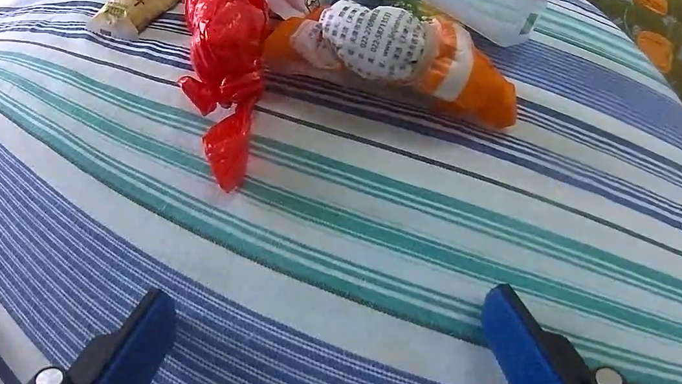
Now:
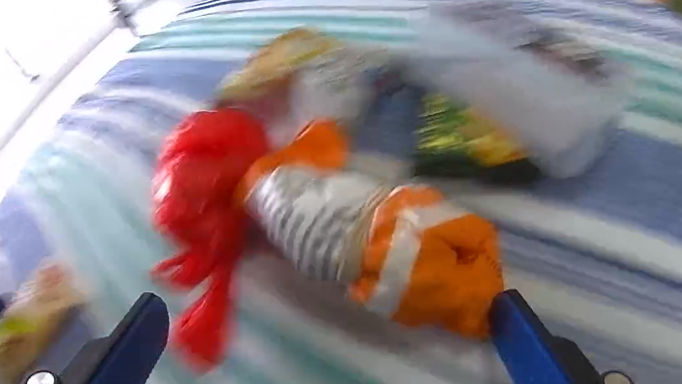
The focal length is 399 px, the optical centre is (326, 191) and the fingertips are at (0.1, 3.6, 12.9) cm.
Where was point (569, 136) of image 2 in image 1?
[503, 24]
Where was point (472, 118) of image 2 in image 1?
[424, 5]
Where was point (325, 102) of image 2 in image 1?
out of view
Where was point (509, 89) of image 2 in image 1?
out of view
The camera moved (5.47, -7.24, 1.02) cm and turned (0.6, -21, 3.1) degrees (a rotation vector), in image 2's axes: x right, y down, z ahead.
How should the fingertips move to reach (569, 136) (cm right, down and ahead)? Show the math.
Same point in image 1: (503, 24)
Lens distortion: too large to triangulate
Depth ~ 12.3 cm
Right of the camera ~ 8.7 cm
Down from the camera ~ -2.0 cm
From the fingertips = (right, down, depth) - fingertips = (8.7, -2.0, 12.3) - (0.1, 3.6, 12.9) = (8.6, -5.6, -0.6) cm
Would closing now pinch that exact spot? no
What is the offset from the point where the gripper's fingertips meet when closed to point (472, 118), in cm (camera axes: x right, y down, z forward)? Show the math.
Same point in image 1: (424, 5)
Lens distortion: too large to triangulate
Depth ~ 15.1 cm
Right of the camera ~ 5.9 cm
Down from the camera ~ -2.9 cm
From the fingertips = (right, down, depth) - fingertips = (5.9, -2.9, 15.1) - (0.1, 3.6, 12.9) = (5.8, -6.5, 2.2) cm
Would closing now pinch that exact spot? no
